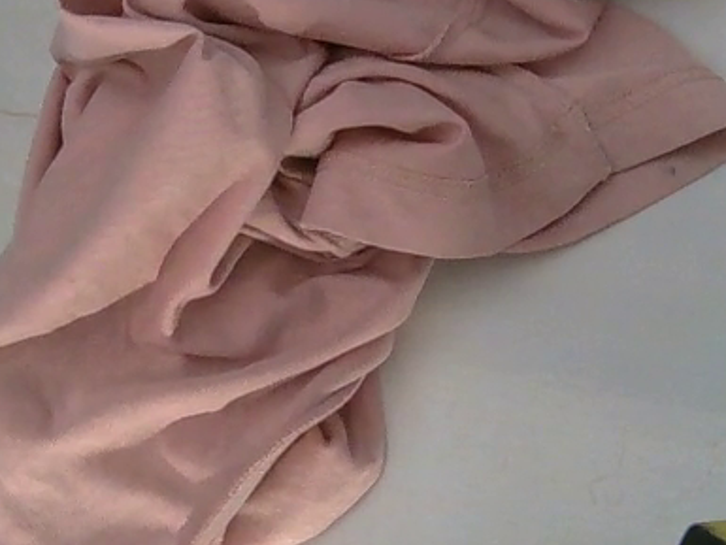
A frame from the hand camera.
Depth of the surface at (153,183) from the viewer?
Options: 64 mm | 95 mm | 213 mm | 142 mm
213 mm
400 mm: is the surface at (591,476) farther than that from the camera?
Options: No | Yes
No
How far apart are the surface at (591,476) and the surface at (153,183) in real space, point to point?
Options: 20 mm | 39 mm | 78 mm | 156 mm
156 mm
